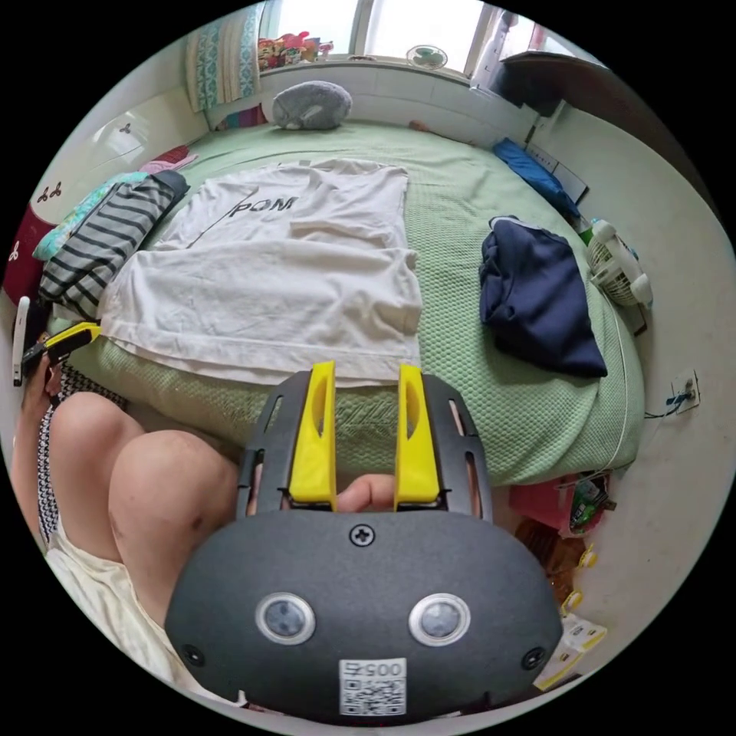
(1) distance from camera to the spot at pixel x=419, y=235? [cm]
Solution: 31.4
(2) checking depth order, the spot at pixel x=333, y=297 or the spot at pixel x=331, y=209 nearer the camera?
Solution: spot at pixel x=333, y=297
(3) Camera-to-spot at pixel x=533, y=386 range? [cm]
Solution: 25.5
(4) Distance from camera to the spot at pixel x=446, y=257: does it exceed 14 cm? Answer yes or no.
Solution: yes
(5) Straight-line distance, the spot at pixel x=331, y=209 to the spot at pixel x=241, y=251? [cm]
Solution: 18.0
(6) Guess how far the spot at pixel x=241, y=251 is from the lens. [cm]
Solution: 26.9
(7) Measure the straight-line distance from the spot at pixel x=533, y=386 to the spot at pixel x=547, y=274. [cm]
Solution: 21.8
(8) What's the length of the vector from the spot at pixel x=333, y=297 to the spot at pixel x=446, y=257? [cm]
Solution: 19.5
